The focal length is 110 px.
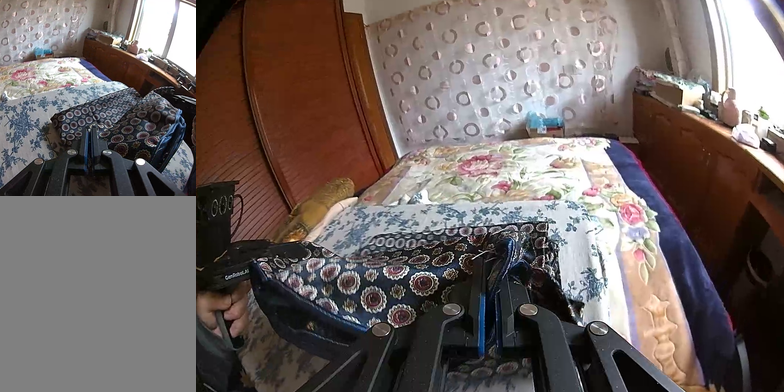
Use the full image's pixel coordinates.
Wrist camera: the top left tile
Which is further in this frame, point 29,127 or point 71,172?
point 29,127

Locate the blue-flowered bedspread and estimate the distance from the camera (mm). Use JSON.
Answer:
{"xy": [14, 120], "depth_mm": 191}

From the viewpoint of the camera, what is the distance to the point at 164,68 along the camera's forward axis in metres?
1.310

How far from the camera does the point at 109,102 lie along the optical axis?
0.923ft

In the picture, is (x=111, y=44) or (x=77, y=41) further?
(x=77, y=41)

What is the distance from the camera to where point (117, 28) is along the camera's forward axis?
5.619ft

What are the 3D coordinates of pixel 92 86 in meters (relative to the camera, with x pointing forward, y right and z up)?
(0.369, -0.018, 0.039)

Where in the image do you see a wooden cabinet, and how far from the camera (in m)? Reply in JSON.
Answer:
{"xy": [127, 65], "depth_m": 1.433}

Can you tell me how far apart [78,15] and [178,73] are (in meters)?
1.840

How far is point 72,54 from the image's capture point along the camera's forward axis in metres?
1.914

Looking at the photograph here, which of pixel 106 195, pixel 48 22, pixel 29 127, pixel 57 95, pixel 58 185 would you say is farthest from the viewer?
pixel 48 22

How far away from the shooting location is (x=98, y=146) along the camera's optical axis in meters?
0.083

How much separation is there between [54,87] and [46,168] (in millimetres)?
736

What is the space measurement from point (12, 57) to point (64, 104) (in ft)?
5.659

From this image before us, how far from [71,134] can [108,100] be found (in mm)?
135

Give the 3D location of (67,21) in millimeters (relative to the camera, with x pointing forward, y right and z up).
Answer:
(1451, -487, 1334)

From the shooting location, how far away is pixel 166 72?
4.156ft

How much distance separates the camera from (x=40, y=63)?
103.1 centimetres

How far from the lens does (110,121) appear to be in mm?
240
